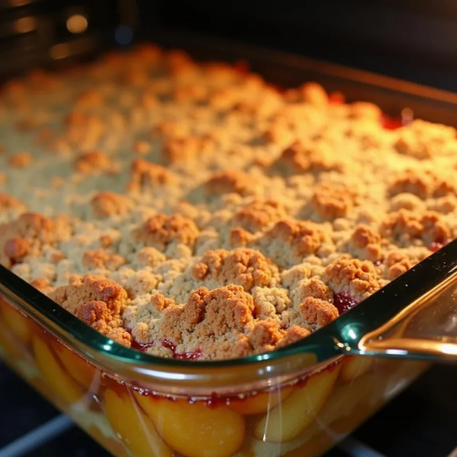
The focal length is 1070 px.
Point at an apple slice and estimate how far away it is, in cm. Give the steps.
Pixel: (298, 408)
Opposite edges: (261, 440), (340, 368)
Apparent size = √((340 - 261)² + (440 - 368)²) = 107 px
Physical size ≈ 5.0 cm
Depth = focal length · physical size / apparent size = 1070 · 5.0 / 107 = 50.0 cm
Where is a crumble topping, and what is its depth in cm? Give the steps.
Pixel: (235, 267)
Opposite edges: (194, 266), (276, 271)
Apparent size = √((276 - 194)² + (271 - 266)²) = 82 px
Physical size ≈ 4.3 cm
Depth = focal length · physical size / apparent size = 1070 · 4.3 / 82 = 56.1 cm
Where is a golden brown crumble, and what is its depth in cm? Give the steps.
Pixel: (210, 320)
Opposite edges: (161, 331), (252, 311)
Apparent size = √((252 - 161)² + (331 - 311)²) = 93 px
Physical size ≈ 4.6 cm
Depth = focal length · physical size / apparent size = 1070 · 4.6 / 93 = 52.9 cm
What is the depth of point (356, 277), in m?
0.55
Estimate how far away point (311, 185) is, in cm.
64.8
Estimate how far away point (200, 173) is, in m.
0.68
